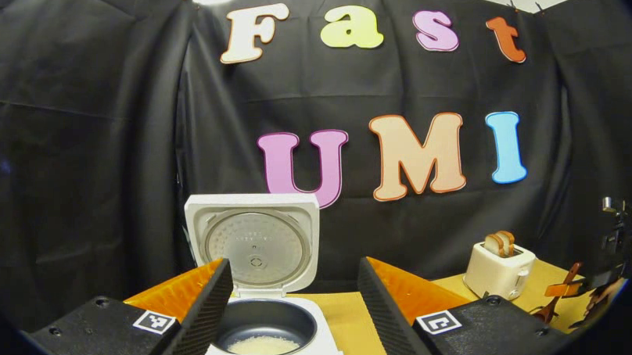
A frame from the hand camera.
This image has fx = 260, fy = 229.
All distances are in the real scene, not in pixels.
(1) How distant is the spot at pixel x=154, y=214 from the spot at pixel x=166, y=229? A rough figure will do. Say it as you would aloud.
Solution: seven centimetres
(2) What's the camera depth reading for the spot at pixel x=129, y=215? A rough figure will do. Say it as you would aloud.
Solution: fifty-five centimetres
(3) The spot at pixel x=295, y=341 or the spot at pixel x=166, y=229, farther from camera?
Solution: the spot at pixel x=166, y=229
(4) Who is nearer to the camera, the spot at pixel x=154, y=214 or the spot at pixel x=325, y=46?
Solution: the spot at pixel x=154, y=214
